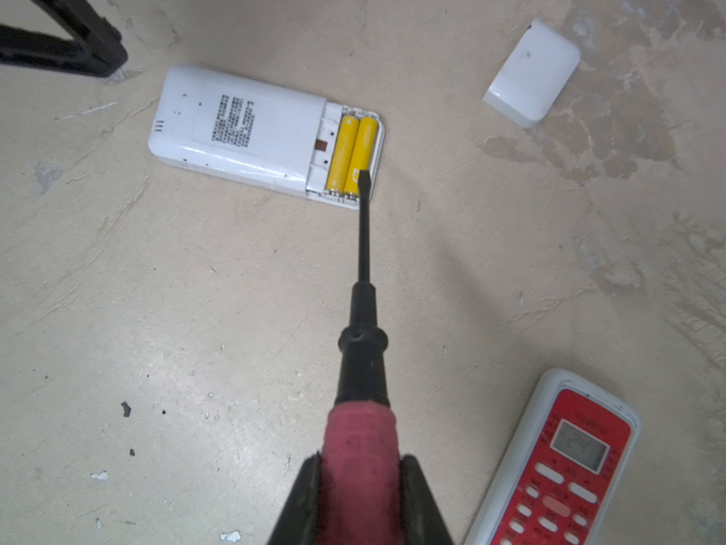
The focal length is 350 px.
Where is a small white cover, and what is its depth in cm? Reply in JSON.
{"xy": [531, 72], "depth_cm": 20.5}
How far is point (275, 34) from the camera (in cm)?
21.8
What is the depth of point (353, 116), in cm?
20.3
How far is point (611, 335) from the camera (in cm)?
20.4
